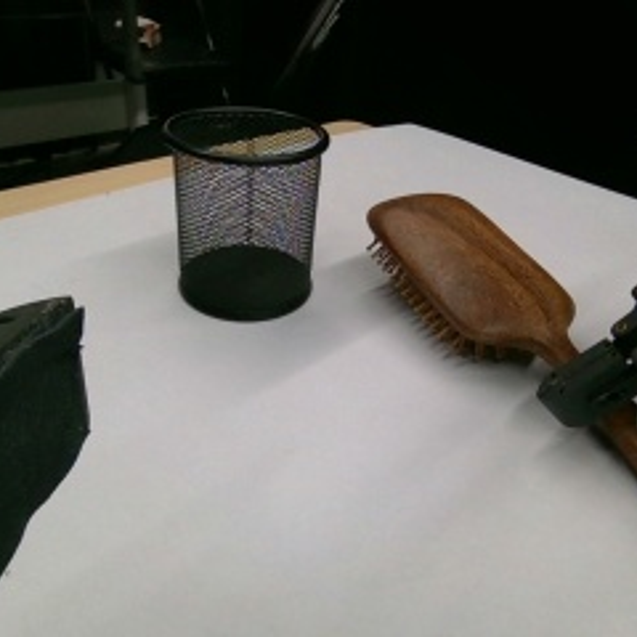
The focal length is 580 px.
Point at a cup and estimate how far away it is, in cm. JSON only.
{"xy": [245, 211], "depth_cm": 29.7}
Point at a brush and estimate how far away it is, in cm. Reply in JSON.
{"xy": [468, 272], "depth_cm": 32.0}
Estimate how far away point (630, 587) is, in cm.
21.7
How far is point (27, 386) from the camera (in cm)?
7.6
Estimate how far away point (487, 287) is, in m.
0.310
